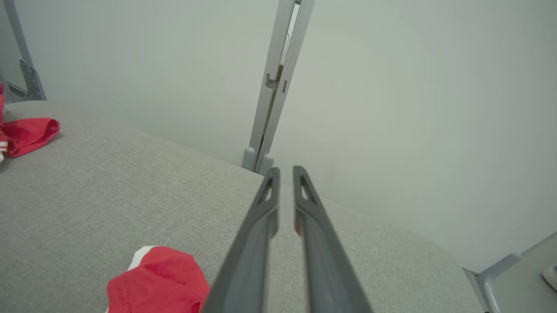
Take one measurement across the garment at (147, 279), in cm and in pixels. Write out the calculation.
Actual span ≈ 8.9 cm
Endpoints: (112, 279), (206, 279)
Span in the image = 206 - 112 = 94 px
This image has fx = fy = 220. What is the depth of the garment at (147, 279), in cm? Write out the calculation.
Depth = focal length * actual span / span in the image = 220 * 8.9 / 94 = 20.8 cm
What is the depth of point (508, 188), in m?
0.60
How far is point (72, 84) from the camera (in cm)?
83.2
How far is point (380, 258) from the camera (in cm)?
38.0
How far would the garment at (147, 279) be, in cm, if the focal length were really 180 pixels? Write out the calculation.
Depth = focal length * actual span / span in the image = 180 * 8.9 / 94 = 17.0 cm
